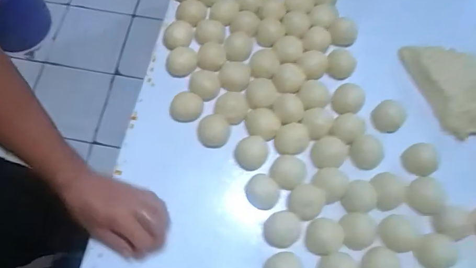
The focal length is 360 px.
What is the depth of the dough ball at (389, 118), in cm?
55.6
